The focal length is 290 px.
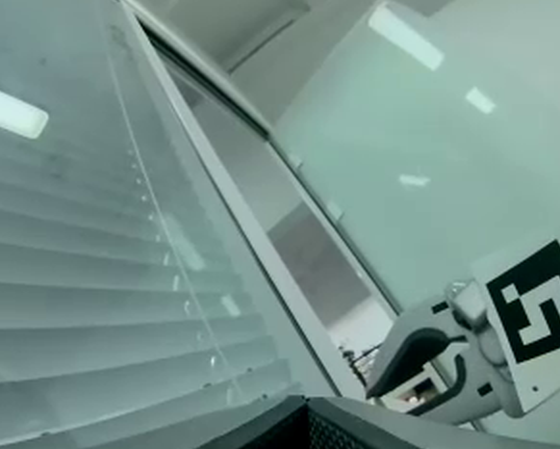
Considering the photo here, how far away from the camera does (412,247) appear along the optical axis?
1.066 m

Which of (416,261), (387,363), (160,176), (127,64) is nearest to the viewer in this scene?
(387,363)

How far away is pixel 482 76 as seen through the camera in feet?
3.210

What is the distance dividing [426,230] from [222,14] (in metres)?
2.500

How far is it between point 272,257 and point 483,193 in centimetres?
97.4

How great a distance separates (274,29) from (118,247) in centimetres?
313.8

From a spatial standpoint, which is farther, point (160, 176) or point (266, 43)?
point (266, 43)

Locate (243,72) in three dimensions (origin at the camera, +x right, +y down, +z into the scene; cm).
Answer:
(-36.8, -151.7, 275.5)

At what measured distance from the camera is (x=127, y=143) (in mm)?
293

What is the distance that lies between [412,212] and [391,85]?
24.00 inches

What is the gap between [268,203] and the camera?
2.367 metres

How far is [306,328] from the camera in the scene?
0.921ft

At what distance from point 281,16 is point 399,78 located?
1.935m

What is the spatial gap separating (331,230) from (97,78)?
111.3cm

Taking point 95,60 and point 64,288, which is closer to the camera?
point 64,288

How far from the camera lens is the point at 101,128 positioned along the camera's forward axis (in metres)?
0.273

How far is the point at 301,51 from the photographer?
238.6cm

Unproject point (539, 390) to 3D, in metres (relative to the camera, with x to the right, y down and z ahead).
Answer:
(0.137, 0.084, 0.105)

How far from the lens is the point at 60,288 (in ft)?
0.462

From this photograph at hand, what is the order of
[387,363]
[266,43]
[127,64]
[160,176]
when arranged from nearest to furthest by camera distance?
1. [387,363]
2. [160,176]
3. [127,64]
4. [266,43]

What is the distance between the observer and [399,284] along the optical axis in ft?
3.510

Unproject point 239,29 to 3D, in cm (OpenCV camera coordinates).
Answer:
(-38.7, -183.3, 249.9)

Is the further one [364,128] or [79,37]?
[364,128]
